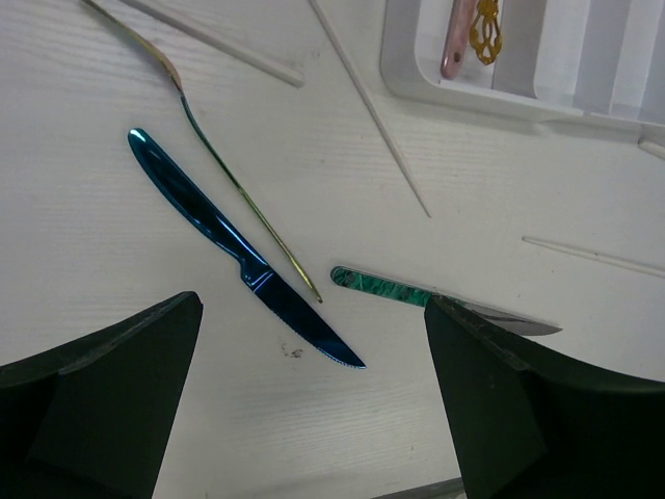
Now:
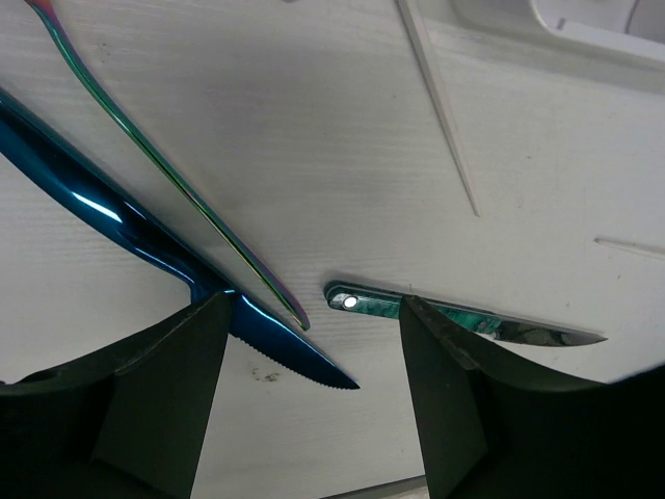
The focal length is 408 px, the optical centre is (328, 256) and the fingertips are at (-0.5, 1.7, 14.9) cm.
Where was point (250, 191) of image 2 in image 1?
[281, 197]
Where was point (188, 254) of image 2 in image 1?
[240, 239]
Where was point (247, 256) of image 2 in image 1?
[281, 243]
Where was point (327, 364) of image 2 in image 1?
[341, 342]
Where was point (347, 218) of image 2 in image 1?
[342, 216]
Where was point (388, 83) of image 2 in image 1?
[357, 130]
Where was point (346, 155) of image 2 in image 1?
[338, 175]
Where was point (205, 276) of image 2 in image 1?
[250, 257]
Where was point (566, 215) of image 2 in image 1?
[494, 218]
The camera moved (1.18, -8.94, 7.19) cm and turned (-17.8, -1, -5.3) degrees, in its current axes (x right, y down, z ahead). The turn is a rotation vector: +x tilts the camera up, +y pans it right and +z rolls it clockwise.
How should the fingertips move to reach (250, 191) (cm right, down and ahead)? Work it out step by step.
Same point in image 1: (281, 197)
Lens distortion: small
Without the rotation = (281, 197) rotated by (17.8, 1, 5.3) degrees = (296, 53)
Shift in y = 53 - 191 = -138 px
Pixels from centre = 53 - 256 = -203 px
Depth = (focal length * move down - pixels from centre * move ahead) / shift = (408 * (-8.94) - (-203) * 7.19) / (-138) = (-3647.52 - (-1459.57)) / (-138) = -2187.95 / (-138) = 15.9 cm
Right of the camera = (x - centre x) * depth / focal length = (250 - 328) * 15.9 / 408 = -3.0 cm
Down from the camera = (y - centre y) * depth / focal length = (191 - 256) * 15.9 / 408 = -2.5 cm
From the fingertips = (right, down, depth) - fingertips = (-3.0, -2.5, 15.9) - (-0.5, 1.7, 14.9) = (-2.5, -4.2, 1.0) cm
Would closing now pinch that exact spot? no
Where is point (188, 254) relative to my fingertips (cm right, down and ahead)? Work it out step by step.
Same point in image 1: (240, 239)
Lens distortion: small
Without the rotation = (240, 239) rotated by (17.8, 1, 5.3) degrees = (250, 98)
Shift in y = 98 - 254 = -156 px
Pixels from centre = 98 - 256 = -158 px
Depth = (focal length * move down - pixels from centre * move ahead) / shift = (408 * (-8.94) - (-158) * 7.19) / (-156) = (-3647.52 - (-1136.02)) / (-156) = -2511.5 / (-156) = 16.1 cm
Right of the camera = (x - centre x) * depth / focal length = (188 - 328) * 16.1 / 408 = -5.5 cm
Down from the camera = (y - centre y) * depth / focal length = (254 - 256) * 16.1 / 408 = -0.1 cm
From the fingertips = (right, down, depth) - fingertips = (-5.5, -0.1, 16.1) - (-0.5, 1.7, 14.9) = (-5.0, -1.8, 1.2) cm
Would closing now pinch that exact spot? no
